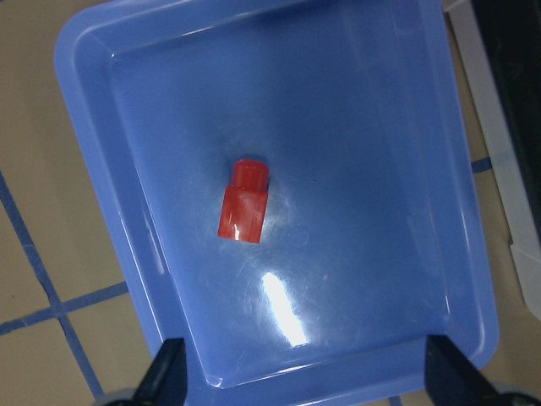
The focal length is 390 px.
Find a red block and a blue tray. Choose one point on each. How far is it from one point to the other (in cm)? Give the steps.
Red block: at (243, 204), depth ≈ 27.8 cm
Blue tray: at (128, 169), depth ≈ 29.5 cm
Offset across the image ≈ 9.2 cm
Depth offset = 29.5 − 27.8 = 1.7 cm
Distance = √(offset across the image² + depth offset²) = √(9.2² + 1.7²) = 9.4 cm
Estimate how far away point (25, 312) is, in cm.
32.3
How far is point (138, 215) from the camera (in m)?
0.30
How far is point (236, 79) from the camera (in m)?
0.29
